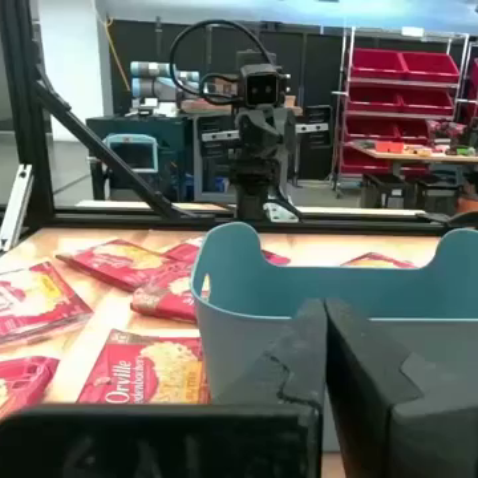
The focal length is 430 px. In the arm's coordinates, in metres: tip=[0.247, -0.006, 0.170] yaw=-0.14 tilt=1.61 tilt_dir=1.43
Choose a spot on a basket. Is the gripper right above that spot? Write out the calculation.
Basket: pixel (442, 304)
Going straight down, the gripper lands: below the image
Gap right in the image ≈ 0.158 m
Gap up in the image ≈ 0.283 m
Image right, in the arm's axes = (cos(yaw), sin(yaw)) = (cos(-0.14), sin(-0.14)) = (0.990, -0.140)
Image up, in the arm's axes = (-sin(yaw), cos(yaw)) = (0.140, 0.990)
Move = gap right × image right + gap up × image up = 0.158 × (0.990, -0.140) + 0.283 × (0.140, 0.990) = (0.196, 0.258) m
Goal = tip + move = (0.247, -0.006) + (0.196, 0.258) = (0.443, 0.252) m
Length of the move = √(0.196² + 0.258²) = 0.324 m
Lined up (within 0.02 m)? 0.324 ≥ 0.02, so no
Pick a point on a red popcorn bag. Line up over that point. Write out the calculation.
Red popcorn bag: pixel (24, 306)
Going straight down, the gripper lands: below the image
Gap right in the image ≈ -0.271 m
Gap up in the image ≈ 0.308 m
Image right, in the arm's axes = (cos(yaw), sin(yaw)) = (cos(-0.14), sin(-0.14)) = (0.990, -0.140)
Image up, in the arm's axes = (-sin(yaw), cos(yaw)) = (0.140, 0.990)
Move = gap right × image right + gap up × image up = -0.271 × (0.990, -0.140) + 0.308 × (0.140, 0.990) = (-0.225, 0.343) m
Goal = tip + move = (0.247, -0.006) + (-0.225, 0.343) = (0.022, 0.337) m
Length of the move = √((-0.225)² + 0.343²) = 0.410 m
Lined up already (within 0.02 m)? 0.410 ≥ 0.02, so no
